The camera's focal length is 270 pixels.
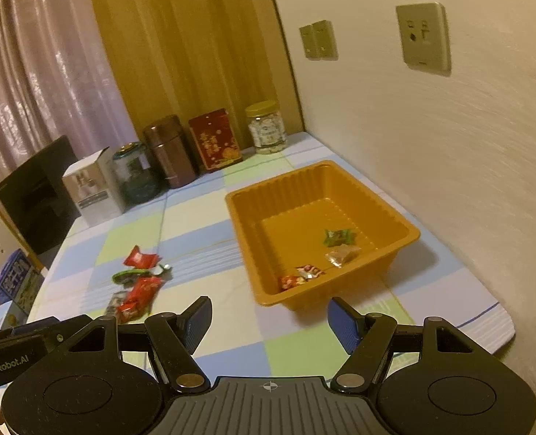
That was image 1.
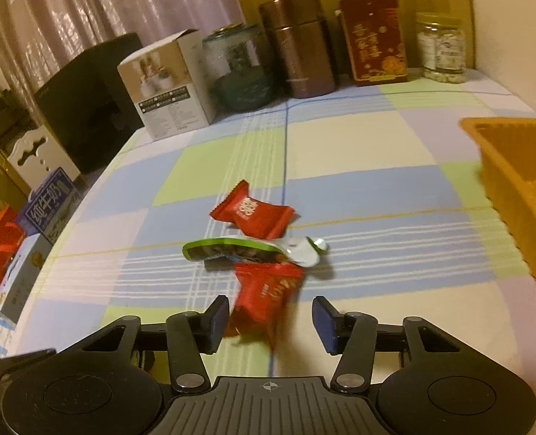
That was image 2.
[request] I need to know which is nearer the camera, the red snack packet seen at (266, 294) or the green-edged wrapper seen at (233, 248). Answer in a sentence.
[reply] It's the red snack packet.
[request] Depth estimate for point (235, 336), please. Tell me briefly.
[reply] Depth: 18.3 cm.
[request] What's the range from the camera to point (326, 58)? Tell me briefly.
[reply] Close to 41.9 cm.
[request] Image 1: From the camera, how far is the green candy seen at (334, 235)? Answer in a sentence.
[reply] That's 40.8 cm.
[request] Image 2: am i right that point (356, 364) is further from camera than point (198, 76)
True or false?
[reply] false
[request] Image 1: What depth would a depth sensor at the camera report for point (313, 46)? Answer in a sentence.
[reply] It's about 54.1 cm away.
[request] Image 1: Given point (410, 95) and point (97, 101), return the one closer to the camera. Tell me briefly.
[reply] point (410, 95)
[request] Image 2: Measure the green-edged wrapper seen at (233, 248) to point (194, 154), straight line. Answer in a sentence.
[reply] It comes to 25.1 cm.
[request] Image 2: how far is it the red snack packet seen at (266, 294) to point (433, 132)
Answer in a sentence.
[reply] The distance is about 29.3 cm.
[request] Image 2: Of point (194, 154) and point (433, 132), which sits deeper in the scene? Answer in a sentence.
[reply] Point (194, 154) is further away.
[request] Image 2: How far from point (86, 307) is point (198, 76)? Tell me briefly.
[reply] Somewhere around 41.0 cm.
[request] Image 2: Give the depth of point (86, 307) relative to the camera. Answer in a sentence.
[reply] The depth is 24.2 cm.
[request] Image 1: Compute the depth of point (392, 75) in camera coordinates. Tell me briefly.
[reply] Depth: 34.0 cm.
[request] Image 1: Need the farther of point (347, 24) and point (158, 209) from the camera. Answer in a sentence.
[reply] Point (158, 209), it's more distant.
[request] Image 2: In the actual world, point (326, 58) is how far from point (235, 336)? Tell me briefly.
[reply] About 45.6 cm, straight-line.
